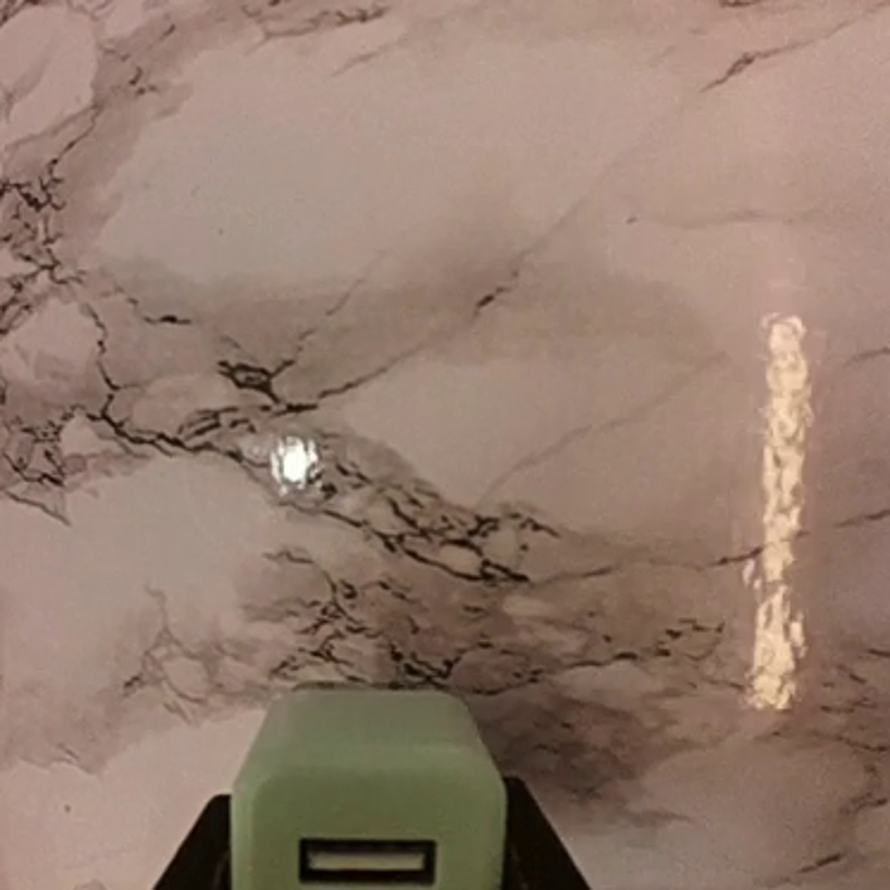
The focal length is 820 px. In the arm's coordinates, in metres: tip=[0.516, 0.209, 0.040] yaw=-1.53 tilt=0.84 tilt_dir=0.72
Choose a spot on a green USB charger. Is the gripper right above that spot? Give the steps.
Green USB charger: pixel (363, 850)
Going straight down, the gripper lands at: (463, 772)
Offset right in the picture ≈ 0.014 m (as if seen from straight overhead; perspective puts the point's pixel left of the landing spot)
Offset up in the picture ≈ 0.005 m (as if seen from straight overhead; perspective puts the point's pixel below the landing spot)
Picture right, in the arm's axes = (cos(yaw), sin(yaw)) = (cos(-1.53), sin(-1.53)) = (0.041, -0.999)
Picture up, in the arm's axes = (-sin(yaw), cos(yaw)) = (0.999, 0.041)
Move = offset right × picture right + offset up × picture up = 0.014 × (0.041, -0.999) + 0.005 × (0.999, 0.041) = (0.006, -0.014) m
New position = tip + move = (0.516, 0.209) + (0.006, -0.014) = (0.522, 0.195) m
Distance to move = √(0.006² + (-0.014)²) = 0.015 m
Lined up (within 0.02 m)? 0.015 < 0.02, so yes
